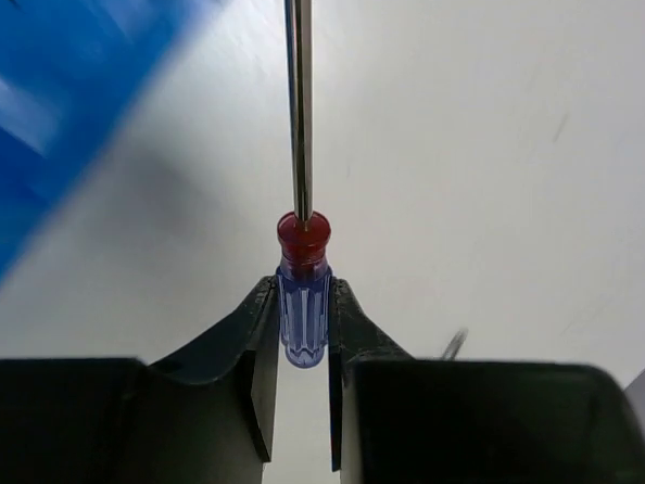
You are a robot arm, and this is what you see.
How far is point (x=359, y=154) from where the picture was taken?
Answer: The range from the camera to point (x=359, y=154) is 309 millimetres.
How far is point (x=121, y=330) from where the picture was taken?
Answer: The range from the camera to point (x=121, y=330) is 306 millimetres.
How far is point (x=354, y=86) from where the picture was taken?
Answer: The range from the camera to point (x=354, y=86) is 287 millimetres.
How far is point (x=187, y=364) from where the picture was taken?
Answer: The range from the camera to point (x=187, y=364) is 75 millimetres.
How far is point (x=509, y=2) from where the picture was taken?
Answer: The range from the camera to point (x=509, y=2) is 297 millimetres.
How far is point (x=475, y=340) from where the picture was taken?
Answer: The range from the camera to point (x=475, y=340) is 432 millimetres.
